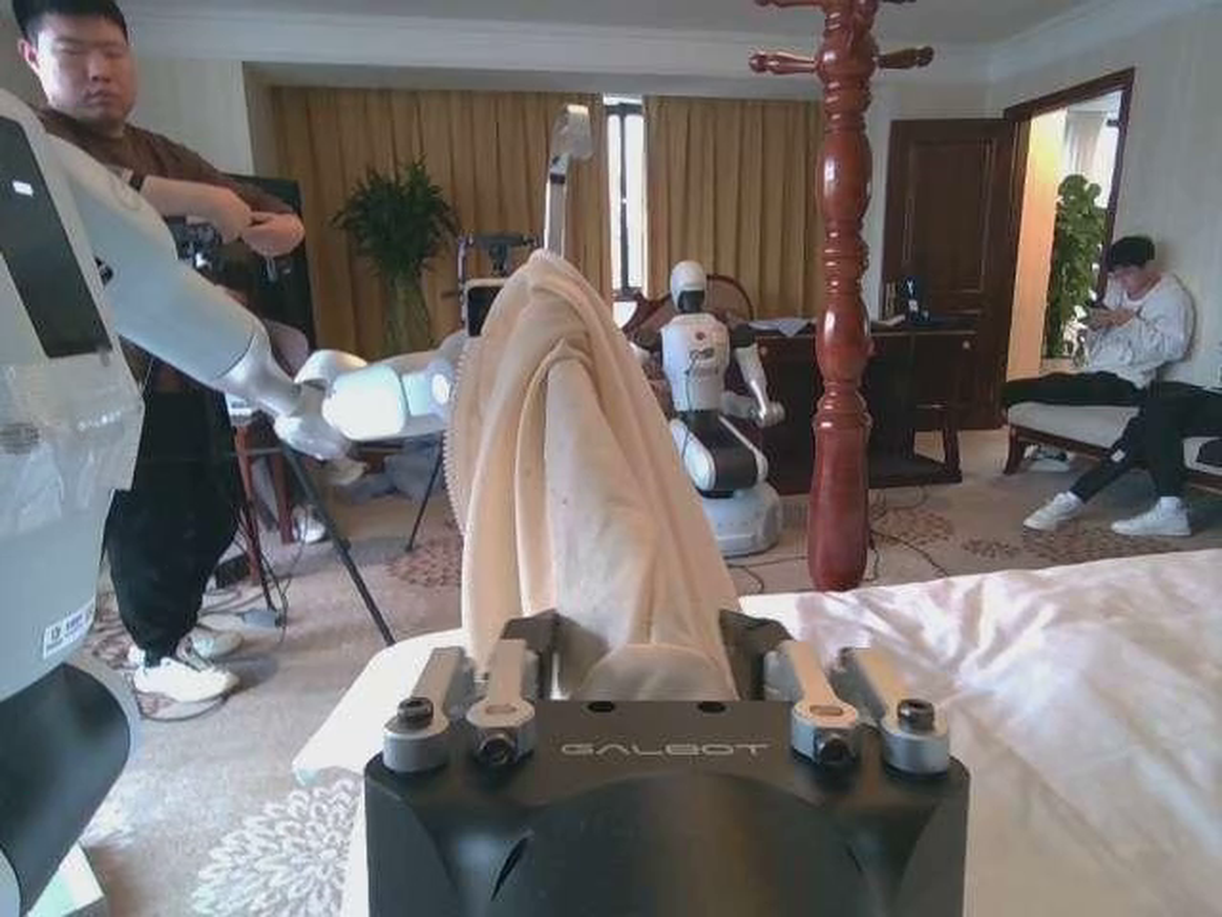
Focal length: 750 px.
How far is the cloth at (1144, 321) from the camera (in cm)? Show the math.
Actual size ≈ 49.1 cm
Endpoints: (1125, 378), (1158, 282)
Size in pixels = √((1158 − 1125)² + (378 − 282)²) = 102 px
Depth = focal length × actual size / size in pixels = 750 × 49.1 / 102 = 361.0 cm
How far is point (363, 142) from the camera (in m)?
4.695
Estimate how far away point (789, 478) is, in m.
3.679
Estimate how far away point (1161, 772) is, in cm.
65.2
